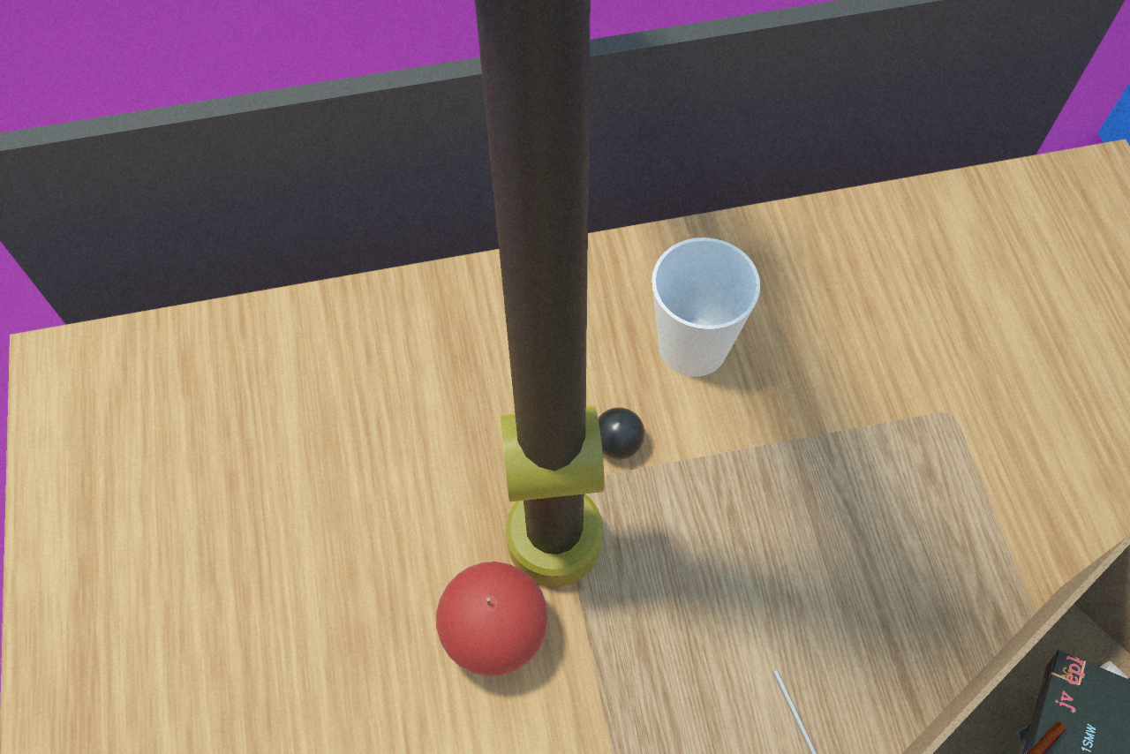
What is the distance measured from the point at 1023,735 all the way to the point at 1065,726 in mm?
55

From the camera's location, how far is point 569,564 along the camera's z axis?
0.851 meters

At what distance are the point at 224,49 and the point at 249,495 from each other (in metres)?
1.630

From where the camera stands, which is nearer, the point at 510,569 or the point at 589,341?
the point at 510,569

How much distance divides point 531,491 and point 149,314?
1.520 feet

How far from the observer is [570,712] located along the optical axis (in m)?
0.834

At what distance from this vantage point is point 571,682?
2.771 feet

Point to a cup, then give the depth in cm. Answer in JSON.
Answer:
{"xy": [702, 297], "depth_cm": 96.6}

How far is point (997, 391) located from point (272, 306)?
640 millimetres

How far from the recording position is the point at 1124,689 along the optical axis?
76.9 centimetres

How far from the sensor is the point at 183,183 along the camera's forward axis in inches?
40.05

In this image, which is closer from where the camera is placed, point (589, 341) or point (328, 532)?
point (328, 532)

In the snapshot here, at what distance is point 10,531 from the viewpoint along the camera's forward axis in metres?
0.902

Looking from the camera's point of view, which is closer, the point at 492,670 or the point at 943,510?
the point at 492,670

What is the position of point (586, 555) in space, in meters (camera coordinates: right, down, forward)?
(0.017, 0.137, 0.854)

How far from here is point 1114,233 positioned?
1.035 m

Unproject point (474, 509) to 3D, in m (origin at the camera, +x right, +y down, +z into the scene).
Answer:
(-0.074, 0.108, 0.909)

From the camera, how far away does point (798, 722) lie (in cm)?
82.6
